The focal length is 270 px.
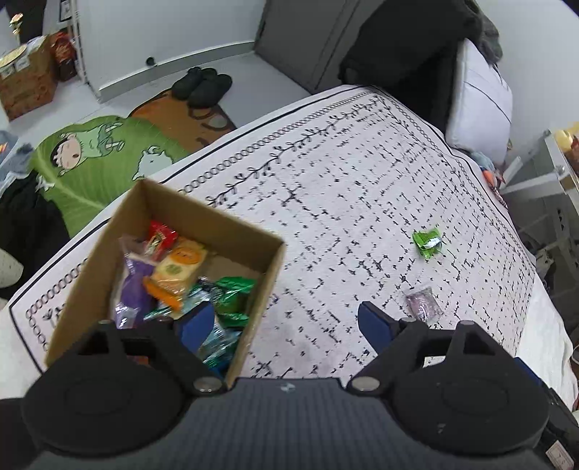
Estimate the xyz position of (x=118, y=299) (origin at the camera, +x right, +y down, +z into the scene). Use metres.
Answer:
(-0.155, 0.054, 0.209)

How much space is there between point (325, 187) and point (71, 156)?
0.954 m

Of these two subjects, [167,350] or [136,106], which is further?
[136,106]

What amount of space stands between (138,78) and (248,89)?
525 millimetres

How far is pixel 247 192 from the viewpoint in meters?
0.347

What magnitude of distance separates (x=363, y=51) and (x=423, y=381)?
2.060ft

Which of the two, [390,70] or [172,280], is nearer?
[172,280]

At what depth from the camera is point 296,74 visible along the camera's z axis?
3.964 feet

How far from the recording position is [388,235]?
37.5cm

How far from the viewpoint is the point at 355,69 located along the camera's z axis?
0.510 m

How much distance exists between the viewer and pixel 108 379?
52 mm

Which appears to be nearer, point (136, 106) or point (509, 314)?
point (509, 314)

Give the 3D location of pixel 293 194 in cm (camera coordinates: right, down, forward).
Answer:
(0.9, -6.3, 36.1)

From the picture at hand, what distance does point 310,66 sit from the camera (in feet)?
3.685

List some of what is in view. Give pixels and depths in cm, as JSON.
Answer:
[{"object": "patterned bedspread", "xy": [326, 202], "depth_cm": 37.1}, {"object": "cardboard box", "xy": [250, 289], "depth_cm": 24.5}]

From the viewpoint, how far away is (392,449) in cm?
3.7

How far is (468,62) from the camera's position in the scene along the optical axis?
0.404m

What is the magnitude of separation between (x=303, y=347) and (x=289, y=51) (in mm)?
1394
